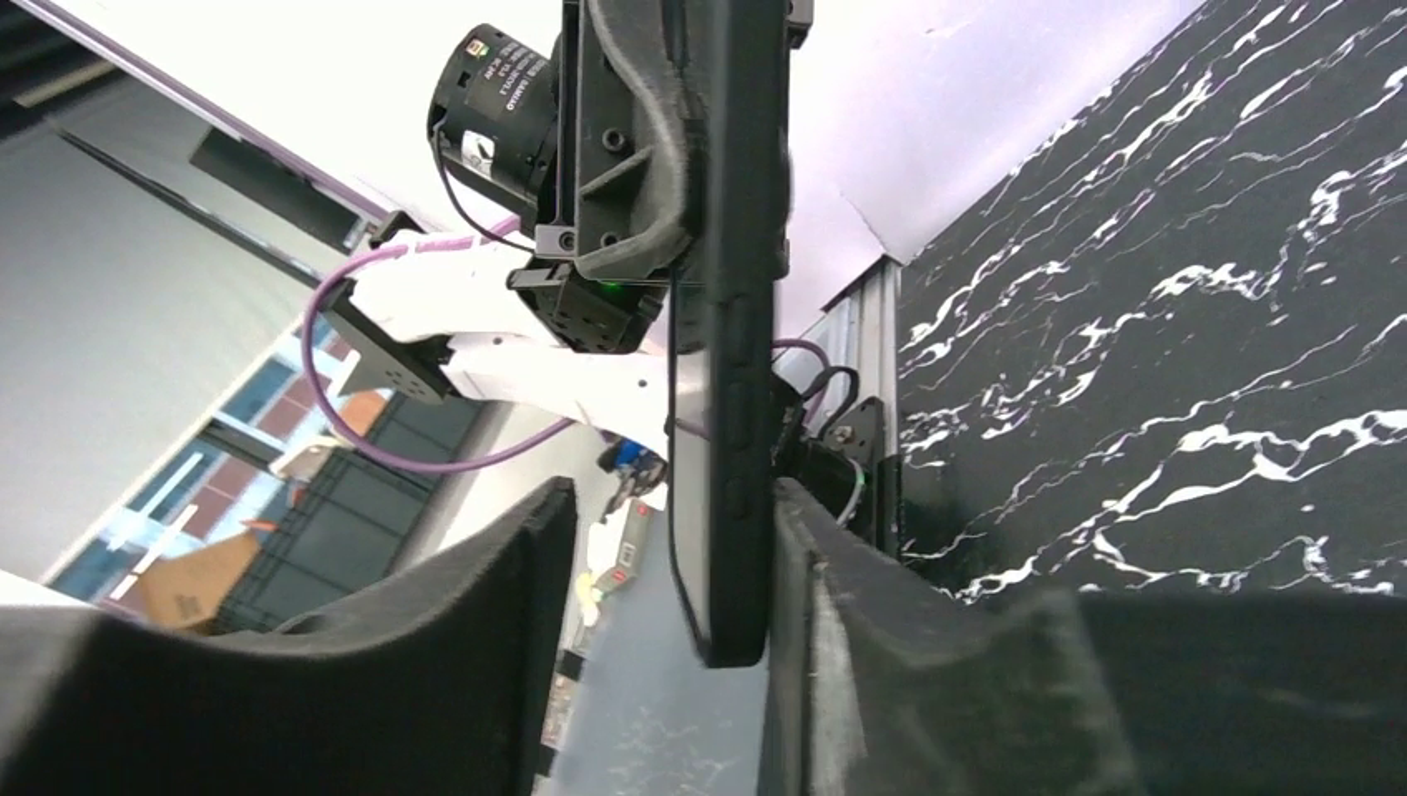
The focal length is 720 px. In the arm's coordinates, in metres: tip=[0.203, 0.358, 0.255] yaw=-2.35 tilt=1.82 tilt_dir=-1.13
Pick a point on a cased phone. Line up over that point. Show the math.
Cased phone: at (732, 332)
Spot straight below the gripper: (677, 497)
Error right in the image ≈ 0.039 m
Error up in the image ≈ -0.014 m, after correcting for the viewing angle (in raw pixels, the point is above the landing spot)
Image right, in the arm's axes = (cos(yaw), sin(yaw)) = (cos(-2.35), sin(-2.35)) = (-0.703, -0.711)
Image up, in the arm's axes = (-sin(yaw), cos(yaw)) = (0.711, -0.703)
Move = error right · image right + error up · image up = 0.039 · (-0.703, -0.711) + (-0.014) · (0.711, -0.703) = (-0.037, -0.018) m
Goal = tip + move = (0.203, 0.358) + (-0.037, -0.018) = (0.166, 0.340) m
Length of the move = √((-0.037)² + (-0.018)²) = 0.041 m
Lined up before moving (within 0.02 m)? 0.041 ≥ 0.02, so no
